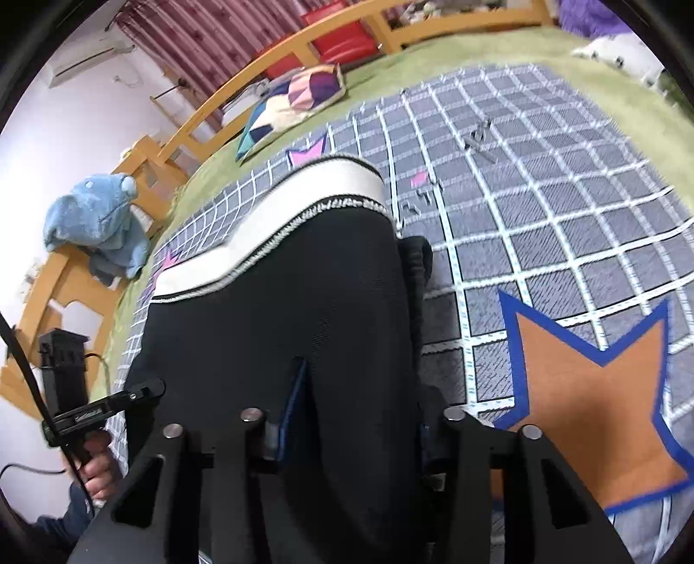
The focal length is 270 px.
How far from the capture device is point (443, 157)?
9.45 inches

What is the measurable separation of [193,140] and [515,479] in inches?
53.35

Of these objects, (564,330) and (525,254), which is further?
(525,254)

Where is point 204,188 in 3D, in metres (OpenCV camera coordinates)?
(-0.523, -0.375, 0.780)

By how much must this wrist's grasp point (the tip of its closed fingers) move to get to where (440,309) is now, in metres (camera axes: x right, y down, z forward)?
(0.055, -0.027, 0.036)

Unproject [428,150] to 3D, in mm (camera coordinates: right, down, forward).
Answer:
(84, -161, 258)

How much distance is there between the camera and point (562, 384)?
0.10 m

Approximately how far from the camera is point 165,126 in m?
1.46

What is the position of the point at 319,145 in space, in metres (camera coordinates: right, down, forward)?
(-0.053, -0.234, 0.371)

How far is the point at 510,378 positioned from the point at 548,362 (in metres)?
0.02

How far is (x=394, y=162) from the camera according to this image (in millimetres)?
279

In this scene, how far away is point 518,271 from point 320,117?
0.59 meters

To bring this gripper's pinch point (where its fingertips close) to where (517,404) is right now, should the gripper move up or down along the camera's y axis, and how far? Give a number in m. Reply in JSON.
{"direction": "down", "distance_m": 0.020}

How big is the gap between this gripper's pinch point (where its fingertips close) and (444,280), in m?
0.09

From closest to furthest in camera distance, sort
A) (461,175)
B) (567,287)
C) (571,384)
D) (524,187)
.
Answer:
(571,384)
(567,287)
(524,187)
(461,175)

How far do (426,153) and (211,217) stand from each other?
453mm

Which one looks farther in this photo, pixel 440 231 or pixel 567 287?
pixel 440 231

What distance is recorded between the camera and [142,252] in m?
0.74

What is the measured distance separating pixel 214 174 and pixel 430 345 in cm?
97.1

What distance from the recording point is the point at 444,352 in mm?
150

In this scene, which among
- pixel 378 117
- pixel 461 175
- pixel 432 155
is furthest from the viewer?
pixel 378 117

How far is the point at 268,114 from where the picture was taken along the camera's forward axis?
0.58 m

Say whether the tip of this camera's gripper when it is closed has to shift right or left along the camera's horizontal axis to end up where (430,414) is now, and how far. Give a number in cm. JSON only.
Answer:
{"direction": "right", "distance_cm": 2.4}

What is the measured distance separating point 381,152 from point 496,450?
33.1 centimetres

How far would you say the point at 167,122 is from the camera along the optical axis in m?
1.46

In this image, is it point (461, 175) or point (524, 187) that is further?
point (461, 175)

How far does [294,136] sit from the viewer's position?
547 mm
